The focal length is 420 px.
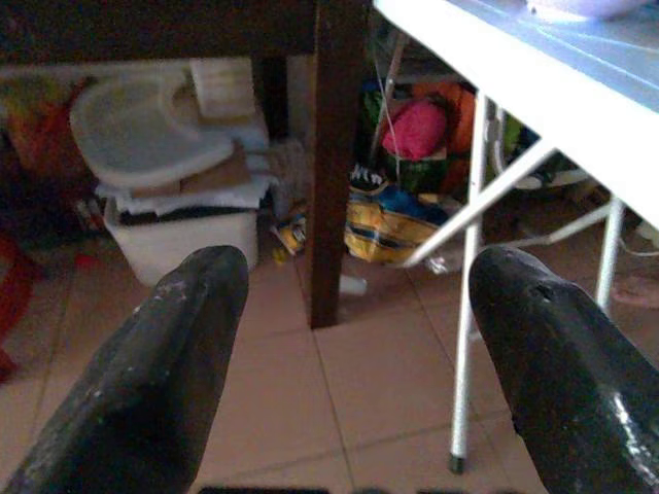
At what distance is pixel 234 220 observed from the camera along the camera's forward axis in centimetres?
89.9

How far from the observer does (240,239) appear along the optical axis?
946 mm

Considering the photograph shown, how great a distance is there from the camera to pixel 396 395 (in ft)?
2.740

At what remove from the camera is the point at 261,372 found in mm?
866

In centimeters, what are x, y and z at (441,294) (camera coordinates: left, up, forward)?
(-26.5, -11.2, 101.2)

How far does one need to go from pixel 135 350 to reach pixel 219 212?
85.8 cm

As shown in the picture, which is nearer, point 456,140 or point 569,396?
point 569,396

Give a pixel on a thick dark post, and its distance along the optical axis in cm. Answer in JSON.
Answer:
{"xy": [336, 153], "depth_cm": 61.0}

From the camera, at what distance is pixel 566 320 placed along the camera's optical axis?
0.068 meters

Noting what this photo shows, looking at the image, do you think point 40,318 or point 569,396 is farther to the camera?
point 40,318

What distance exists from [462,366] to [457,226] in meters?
0.260

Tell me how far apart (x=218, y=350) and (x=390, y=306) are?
925mm

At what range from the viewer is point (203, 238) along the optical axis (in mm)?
915

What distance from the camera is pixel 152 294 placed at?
7.4cm

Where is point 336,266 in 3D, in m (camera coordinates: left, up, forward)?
(-0.009, -0.033, 0.789)

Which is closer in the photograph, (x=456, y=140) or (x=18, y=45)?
(x=18, y=45)

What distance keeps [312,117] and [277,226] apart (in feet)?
1.614

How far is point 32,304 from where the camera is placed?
3.139 feet
